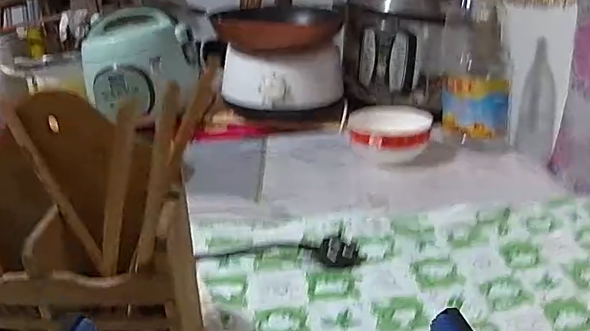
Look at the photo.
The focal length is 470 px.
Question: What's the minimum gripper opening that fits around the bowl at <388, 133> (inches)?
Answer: approx. 4.6 inches

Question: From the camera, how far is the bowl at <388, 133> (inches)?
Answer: approx. 24.4 inches

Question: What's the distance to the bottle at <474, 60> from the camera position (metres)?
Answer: approx. 0.636 metres

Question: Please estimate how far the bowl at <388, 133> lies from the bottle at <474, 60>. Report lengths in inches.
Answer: approx. 7.4 inches

